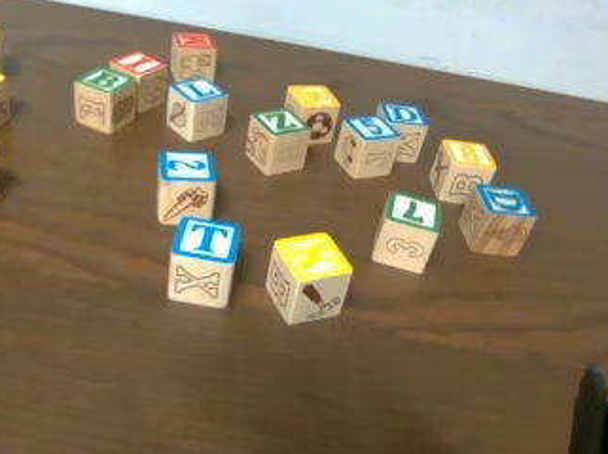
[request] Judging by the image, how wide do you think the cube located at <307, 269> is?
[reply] Approximately 4.3 cm.
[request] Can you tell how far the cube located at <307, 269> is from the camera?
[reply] About 28.4 cm from the camera.
